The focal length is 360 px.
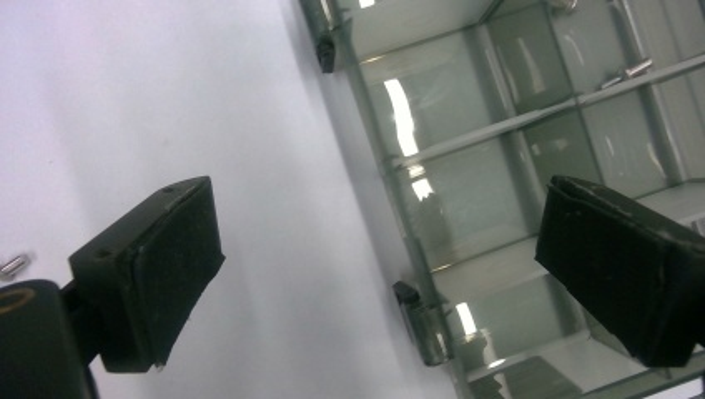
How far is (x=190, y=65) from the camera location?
0.15 metres

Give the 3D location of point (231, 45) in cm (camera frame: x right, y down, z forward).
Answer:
(-5.1, -6.5, 15.3)

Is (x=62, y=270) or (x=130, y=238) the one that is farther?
(x=62, y=270)

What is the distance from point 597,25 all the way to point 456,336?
0.487ft

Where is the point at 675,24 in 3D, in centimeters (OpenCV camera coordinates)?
(14.0, -7.6, 15.6)

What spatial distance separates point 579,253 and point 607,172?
0.10 meters

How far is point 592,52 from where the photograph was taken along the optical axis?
0.16 m

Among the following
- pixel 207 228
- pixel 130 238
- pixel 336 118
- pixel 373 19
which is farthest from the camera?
pixel 336 118

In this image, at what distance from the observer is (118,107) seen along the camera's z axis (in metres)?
0.15

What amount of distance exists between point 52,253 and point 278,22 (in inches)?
5.46

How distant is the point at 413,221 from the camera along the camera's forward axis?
155 millimetres

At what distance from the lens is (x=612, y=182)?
0.513 feet

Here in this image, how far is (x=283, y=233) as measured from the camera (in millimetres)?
154

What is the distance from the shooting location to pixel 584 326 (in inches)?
6.17

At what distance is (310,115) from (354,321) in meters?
0.09

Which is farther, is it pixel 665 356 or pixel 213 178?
pixel 213 178

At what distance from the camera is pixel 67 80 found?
0.15 m
